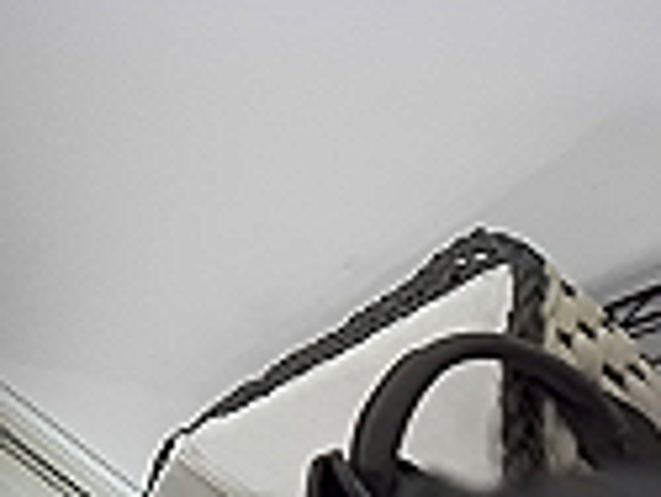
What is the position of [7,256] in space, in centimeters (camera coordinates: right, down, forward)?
(-59.6, 1.4, 79.5)

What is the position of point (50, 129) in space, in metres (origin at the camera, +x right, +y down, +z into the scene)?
(-0.357, -0.152, 0.556)

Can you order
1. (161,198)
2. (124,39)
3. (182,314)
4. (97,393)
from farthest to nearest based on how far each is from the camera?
1. (97,393)
2. (182,314)
3. (161,198)
4. (124,39)

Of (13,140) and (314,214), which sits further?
(13,140)

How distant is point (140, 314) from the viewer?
73.4cm

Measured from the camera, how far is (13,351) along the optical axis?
1.07m

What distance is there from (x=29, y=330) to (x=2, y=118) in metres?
0.56

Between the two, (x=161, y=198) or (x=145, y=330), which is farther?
(x=145, y=330)

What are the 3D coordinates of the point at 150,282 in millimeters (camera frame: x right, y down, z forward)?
(-270, 52, 670)

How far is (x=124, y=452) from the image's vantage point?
118.7 centimetres

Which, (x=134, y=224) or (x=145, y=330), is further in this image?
(x=145, y=330)

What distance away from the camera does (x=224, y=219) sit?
53.5 cm

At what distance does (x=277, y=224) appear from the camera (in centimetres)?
51.0

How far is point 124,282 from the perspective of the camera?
69.9 cm

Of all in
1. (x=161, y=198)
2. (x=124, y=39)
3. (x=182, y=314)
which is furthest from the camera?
(x=182, y=314)

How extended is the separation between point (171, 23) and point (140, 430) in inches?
37.49

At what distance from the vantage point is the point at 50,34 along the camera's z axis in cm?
46.5

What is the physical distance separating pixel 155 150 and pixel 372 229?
0.26 m

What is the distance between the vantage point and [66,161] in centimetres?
58.0

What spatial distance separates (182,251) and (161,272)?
0.07m

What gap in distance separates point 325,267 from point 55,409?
110.8cm

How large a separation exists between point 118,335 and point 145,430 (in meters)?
0.35

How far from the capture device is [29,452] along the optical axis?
207.5 centimetres
